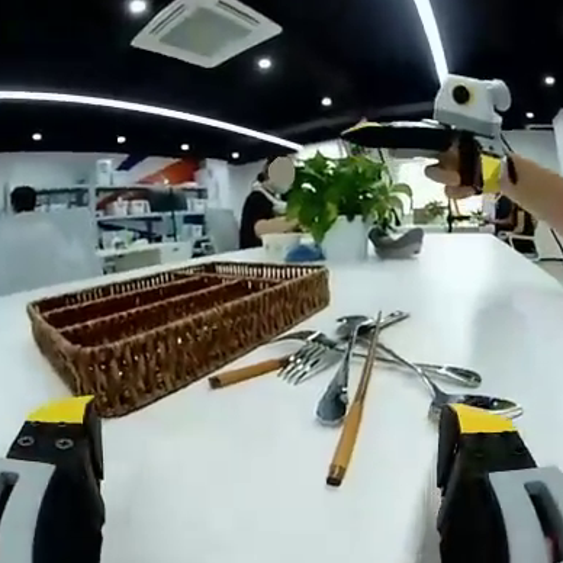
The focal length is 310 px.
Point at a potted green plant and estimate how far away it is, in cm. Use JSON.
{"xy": [338, 196], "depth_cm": 76.2}
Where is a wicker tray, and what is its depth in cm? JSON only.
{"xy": [129, 341], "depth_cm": 18.2}
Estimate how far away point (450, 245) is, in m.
0.978
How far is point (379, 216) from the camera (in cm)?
83.0
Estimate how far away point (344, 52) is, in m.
2.667
